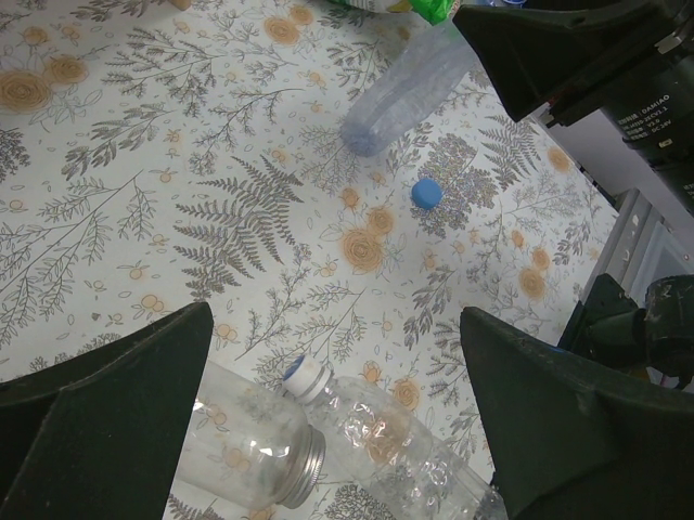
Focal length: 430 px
Q1. State whether the cap at x=427, y=194 appears left or right of the gripper.
A1. Right

Q2. How far is the bottle at x=380, y=443 from the end of the gripper fingers (cm)?
A2. About 24.9 cm

Q3. From the fingertips, how far forward (along the gripper axis) is the cap at x=427, y=194 (cm)?
A3. About 27.0 cm

